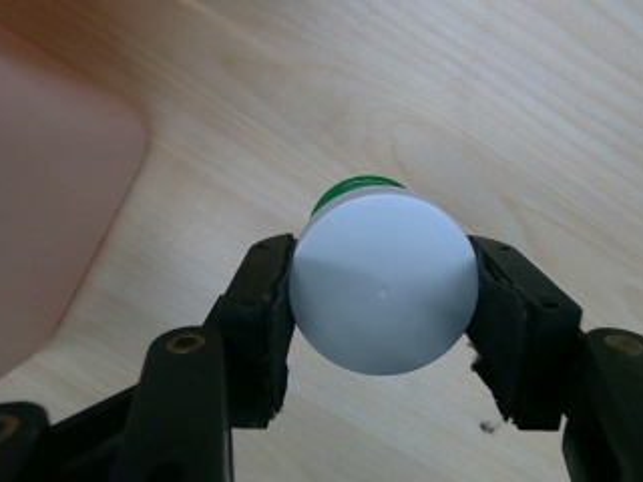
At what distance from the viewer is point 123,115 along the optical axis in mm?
195

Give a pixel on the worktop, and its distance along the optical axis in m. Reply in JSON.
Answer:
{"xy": [539, 121], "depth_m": 0.213}

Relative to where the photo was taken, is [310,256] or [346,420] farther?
[346,420]

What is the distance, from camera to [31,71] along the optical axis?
0.133 m

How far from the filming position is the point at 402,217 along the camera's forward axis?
0.086 m

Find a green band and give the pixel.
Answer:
(352, 187)

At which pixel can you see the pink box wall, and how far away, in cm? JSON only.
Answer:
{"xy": [7, 231], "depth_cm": 14.1}

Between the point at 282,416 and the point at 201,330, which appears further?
the point at 282,416

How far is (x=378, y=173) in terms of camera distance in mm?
220

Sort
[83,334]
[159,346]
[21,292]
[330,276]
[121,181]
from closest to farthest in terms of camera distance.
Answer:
[159,346], [330,276], [21,292], [121,181], [83,334]

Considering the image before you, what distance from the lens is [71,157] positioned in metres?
0.154

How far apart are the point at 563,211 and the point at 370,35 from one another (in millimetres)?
133

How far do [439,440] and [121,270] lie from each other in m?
0.198

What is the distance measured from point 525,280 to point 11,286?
171 millimetres

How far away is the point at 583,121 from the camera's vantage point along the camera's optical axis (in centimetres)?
21.3

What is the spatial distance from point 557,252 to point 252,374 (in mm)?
203

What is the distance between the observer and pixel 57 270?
0.192 m

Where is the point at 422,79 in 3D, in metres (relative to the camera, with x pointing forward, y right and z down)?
(0.212, 0.050, -0.079)

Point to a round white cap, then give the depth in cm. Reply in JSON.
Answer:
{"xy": [382, 292], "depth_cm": 8.9}

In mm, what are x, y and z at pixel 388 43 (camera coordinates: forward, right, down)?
(210, 33, -96)

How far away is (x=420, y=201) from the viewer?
86mm
